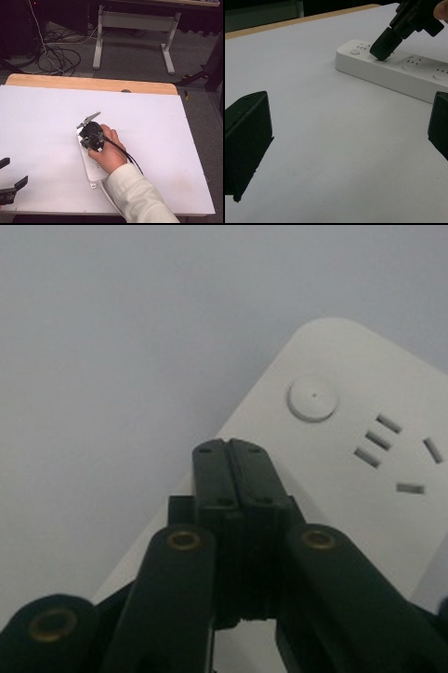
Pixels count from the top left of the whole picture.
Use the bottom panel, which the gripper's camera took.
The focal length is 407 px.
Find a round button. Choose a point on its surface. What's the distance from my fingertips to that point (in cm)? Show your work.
Where the fingertips would meet: pixel (214, 472), depth ≈ 11.2 cm
Round button: pixel (312, 399), depth ≈ 12.0 cm
Ahead = object depth - fingertip depth = 12.0 - 11.2 = 0.8 cm
Right of the fingertips ≈ 3.0 cm
Down from the fingertips ≈ -2.1 cm
Total distance = √(ahead² + right² + down²) = √(0.8² + 3.0² + (-2.1)²) = 3.7 cm
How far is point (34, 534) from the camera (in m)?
0.143
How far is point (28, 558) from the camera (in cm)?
14.1
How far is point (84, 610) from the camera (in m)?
0.056
